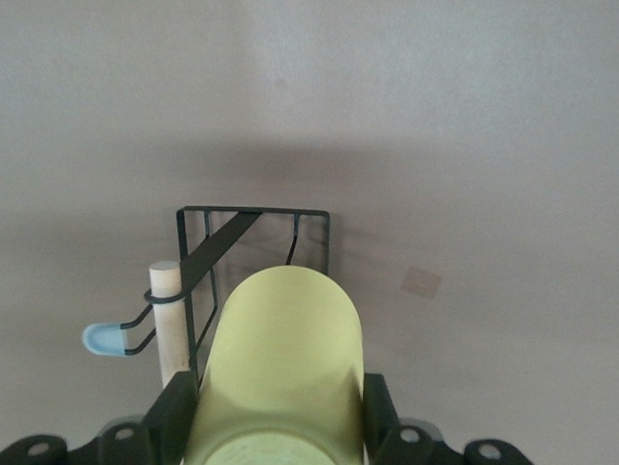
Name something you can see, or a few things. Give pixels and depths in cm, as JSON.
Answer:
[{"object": "small yellow tapered plastic cup", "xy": [280, 385], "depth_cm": 12.9}]

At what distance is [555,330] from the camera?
35.9 centimetres

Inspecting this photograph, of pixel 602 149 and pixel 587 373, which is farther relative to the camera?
pixel 587 373

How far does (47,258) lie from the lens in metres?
0.404

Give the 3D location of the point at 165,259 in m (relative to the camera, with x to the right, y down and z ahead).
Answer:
(-0.132, 0.025, 0.388)

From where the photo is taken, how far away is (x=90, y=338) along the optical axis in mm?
239

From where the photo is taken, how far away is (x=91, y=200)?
38.1 cm

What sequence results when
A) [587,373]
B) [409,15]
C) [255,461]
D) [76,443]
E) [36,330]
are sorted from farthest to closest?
[76,443]
[36,330]
[587,373]
[409,15]
[255,461]

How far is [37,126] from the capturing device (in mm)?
367

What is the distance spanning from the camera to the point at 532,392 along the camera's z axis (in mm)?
377

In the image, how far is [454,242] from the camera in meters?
0.349

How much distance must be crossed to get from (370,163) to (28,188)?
30.9 cm

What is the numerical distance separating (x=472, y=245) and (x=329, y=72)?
180mm

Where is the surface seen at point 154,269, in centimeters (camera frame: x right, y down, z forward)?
(-7.2, 1.7, 19.5)

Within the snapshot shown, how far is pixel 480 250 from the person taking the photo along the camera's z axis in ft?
1.141

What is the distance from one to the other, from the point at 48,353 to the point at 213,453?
0.404m

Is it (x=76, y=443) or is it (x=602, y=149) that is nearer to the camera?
(x=602, y=149)

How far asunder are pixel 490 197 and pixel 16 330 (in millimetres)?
476
